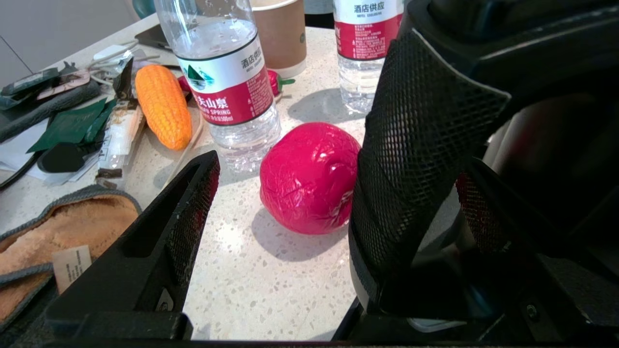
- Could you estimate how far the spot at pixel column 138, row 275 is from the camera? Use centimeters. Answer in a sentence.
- The distance from the camera to the spot at pixel column 138, row 275 comes out to 7.5 cm.
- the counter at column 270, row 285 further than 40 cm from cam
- No.
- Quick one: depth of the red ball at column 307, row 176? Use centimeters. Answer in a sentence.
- The z-distance from the camera to the red ball at column 307, row 176 is 20.0 cm.
